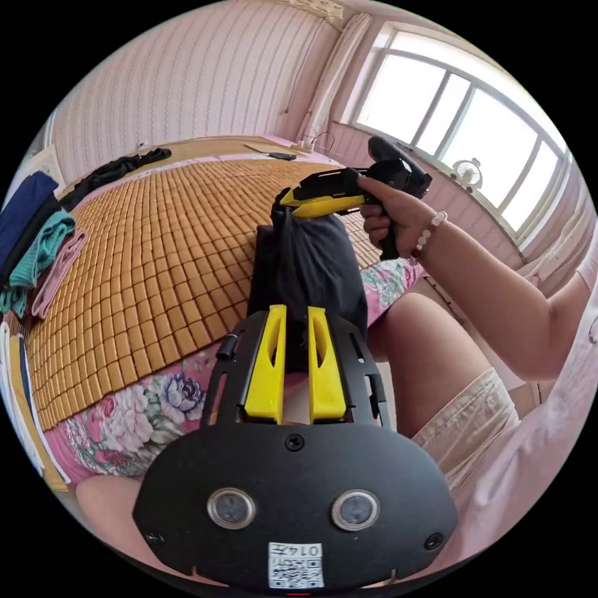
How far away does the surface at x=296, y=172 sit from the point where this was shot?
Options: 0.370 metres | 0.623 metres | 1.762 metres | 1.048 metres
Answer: 0.623 metres
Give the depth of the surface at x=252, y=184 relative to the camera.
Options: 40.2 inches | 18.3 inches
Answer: 18.3 inches
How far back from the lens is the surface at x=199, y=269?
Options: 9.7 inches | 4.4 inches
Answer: 9.7 inches
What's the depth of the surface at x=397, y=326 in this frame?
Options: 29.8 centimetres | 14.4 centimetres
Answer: 29.8 centimetres
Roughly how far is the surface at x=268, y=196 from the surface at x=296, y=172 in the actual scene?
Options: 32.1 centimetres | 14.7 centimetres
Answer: 32.1 centimetres
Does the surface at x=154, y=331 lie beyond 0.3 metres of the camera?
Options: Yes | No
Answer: No
